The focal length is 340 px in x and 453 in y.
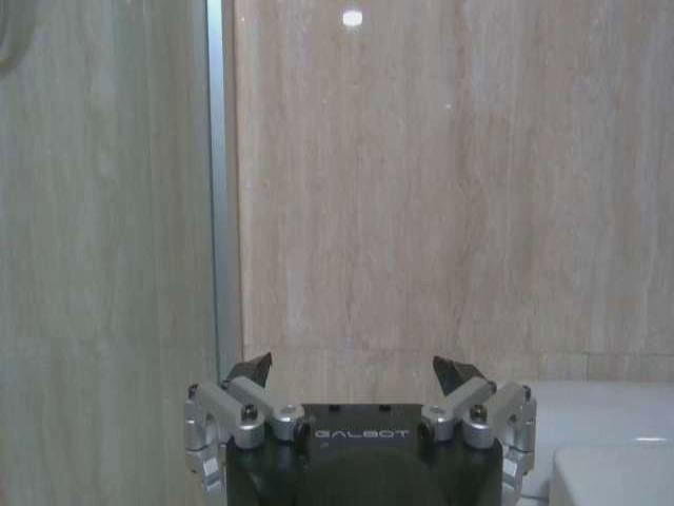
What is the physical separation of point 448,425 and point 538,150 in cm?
45.4

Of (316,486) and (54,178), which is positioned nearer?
(316,486)

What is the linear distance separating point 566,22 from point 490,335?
1.132 ft

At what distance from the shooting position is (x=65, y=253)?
539 millimetres

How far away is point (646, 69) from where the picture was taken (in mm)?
454

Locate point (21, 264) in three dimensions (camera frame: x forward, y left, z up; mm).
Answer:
(540, 507, -2)

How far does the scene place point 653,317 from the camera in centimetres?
45.3

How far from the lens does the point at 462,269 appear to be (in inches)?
18.57

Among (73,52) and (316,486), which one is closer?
(316,486)

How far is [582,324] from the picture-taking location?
460mm

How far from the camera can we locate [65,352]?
54.4 centimetres

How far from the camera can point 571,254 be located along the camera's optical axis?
1.517ft

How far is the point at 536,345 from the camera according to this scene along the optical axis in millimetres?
464

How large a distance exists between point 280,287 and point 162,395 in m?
0.28

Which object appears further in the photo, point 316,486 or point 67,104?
point 67,104

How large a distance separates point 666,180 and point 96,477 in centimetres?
92.3

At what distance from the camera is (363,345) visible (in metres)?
0.48

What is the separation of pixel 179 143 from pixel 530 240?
21.63 inches

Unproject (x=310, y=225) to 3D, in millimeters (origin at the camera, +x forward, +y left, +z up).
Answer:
(487, 40, 39)

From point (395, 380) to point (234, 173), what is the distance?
318mm

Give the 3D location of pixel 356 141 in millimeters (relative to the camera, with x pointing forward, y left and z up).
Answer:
(482, -26, 128)
